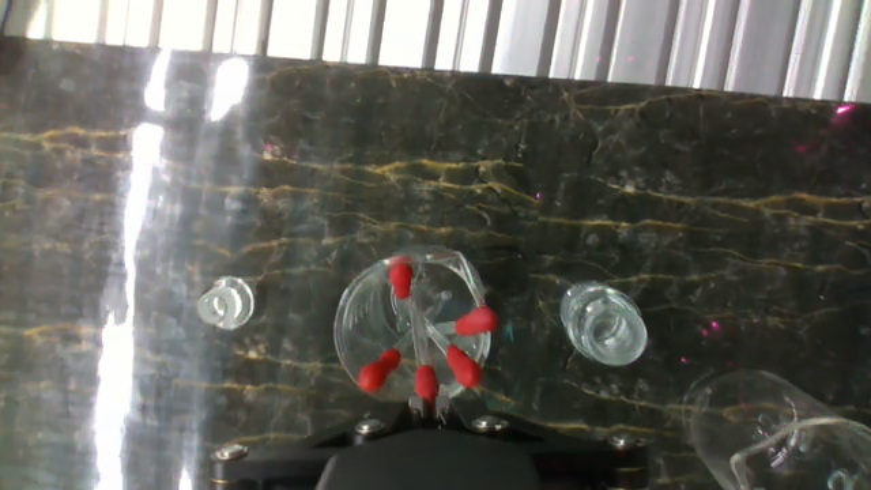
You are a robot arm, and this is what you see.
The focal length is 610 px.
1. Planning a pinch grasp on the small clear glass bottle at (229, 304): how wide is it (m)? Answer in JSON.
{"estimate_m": 0.035}
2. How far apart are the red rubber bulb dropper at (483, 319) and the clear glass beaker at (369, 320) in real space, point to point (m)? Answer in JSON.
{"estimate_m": 0.127}
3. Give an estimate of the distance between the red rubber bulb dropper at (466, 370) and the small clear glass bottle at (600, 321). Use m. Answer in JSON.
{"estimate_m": 0.101}
